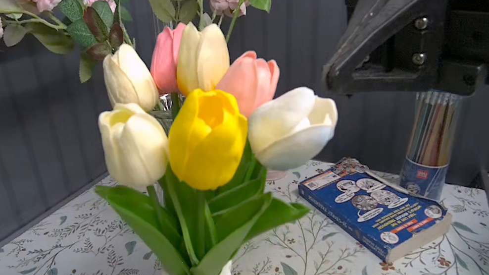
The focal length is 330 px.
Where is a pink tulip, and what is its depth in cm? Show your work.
Pixel: (168, 39)
Endpoints: (163, 94), (170, 29)
Span in pixels = √((170 − 163)² + (94 − 29)²) = 65 px
True span ≈ 4.5 cm
Distance from the camera = focal length × true span / span in pixels = 330 × 4.5 / 65 = 22.8 cm
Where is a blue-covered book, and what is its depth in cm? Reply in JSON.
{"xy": [395, 221], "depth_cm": 49.8}
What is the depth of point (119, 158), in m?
0.165
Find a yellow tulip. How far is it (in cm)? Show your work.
Pixel: (211, 126)
Endpoints: (188, 184), (226, 92)
Span in pixels = √((226 − 188)² + (184 − 92)²) = 100 px
True span ≈ 4.1 cm
Distance from the camera = focal length × true span / span in pixels = 330 × 4.1 / 100 = 13.5 cm
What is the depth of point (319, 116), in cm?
14.9
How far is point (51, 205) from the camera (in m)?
0.687
